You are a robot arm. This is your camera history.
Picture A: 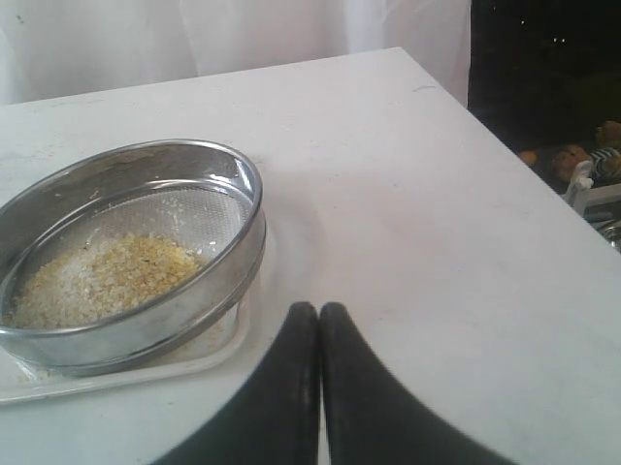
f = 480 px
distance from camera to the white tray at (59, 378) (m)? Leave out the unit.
0.297

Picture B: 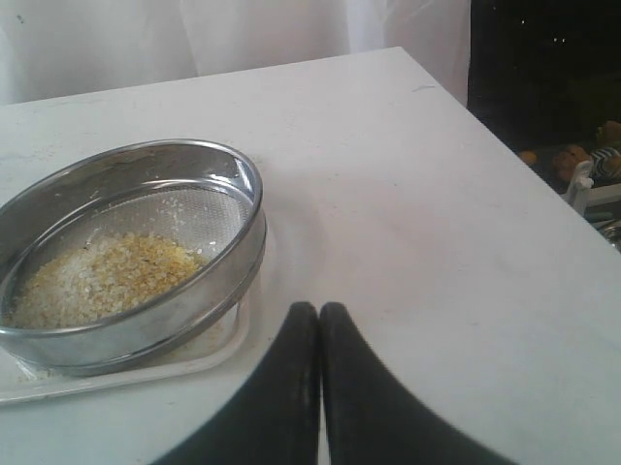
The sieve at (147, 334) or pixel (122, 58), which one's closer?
sieve at (147, 334)

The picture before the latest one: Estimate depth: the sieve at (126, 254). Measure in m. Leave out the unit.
0.366

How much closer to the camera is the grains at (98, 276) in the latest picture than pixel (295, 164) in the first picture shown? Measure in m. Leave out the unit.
0.117

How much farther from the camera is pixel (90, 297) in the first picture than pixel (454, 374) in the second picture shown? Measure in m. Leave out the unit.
0.062

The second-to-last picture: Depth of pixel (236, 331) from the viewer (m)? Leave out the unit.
0.313

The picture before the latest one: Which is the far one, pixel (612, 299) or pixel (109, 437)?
pixel (612, 299)

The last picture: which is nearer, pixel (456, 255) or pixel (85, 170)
pixel (456, 255)

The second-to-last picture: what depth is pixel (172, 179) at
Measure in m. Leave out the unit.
0.438

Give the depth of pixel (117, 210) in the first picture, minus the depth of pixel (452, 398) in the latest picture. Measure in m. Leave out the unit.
0.162

